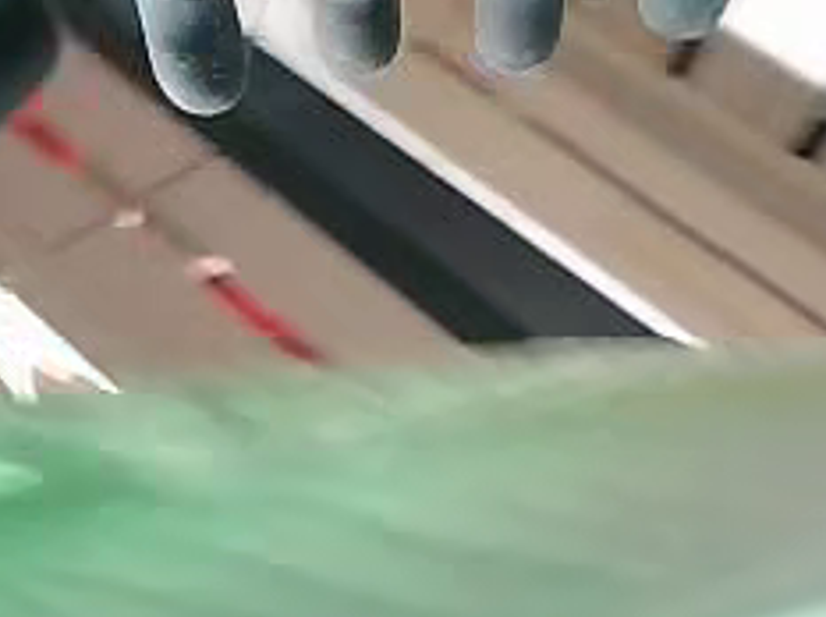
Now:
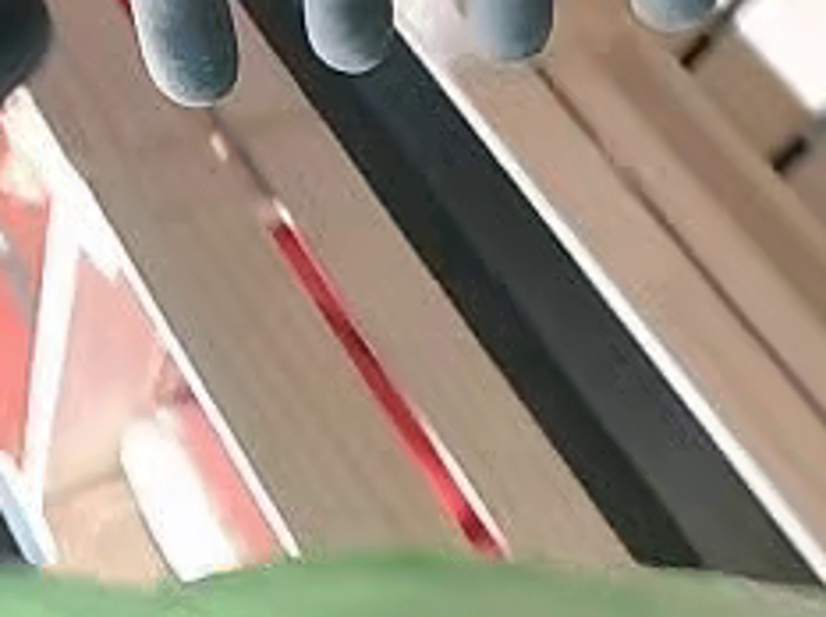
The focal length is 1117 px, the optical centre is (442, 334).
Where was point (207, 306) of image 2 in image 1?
[173, 381]
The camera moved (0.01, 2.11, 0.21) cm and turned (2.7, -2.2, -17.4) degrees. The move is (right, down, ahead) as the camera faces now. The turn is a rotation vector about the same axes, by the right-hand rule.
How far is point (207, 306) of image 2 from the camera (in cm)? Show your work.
Match in image 1: (173, 381)
Lens distortion: small
With the camera's turn undone = (173, 381) rotated by (-2.7, 2.2, 17.4) degrees = (207, 357)
Shift in y = 357 - 306 = 51 px
Pixels from centre = 357 - 334 = 23 px
Depth = (focal length * move down - pixels from centre * move ahead) / shift = (1117 * 2.11 - 23 * 0.21) / 51 = (2356.87 - 4.83) / 51 = 2352.04 / 51 = 46.1 cm
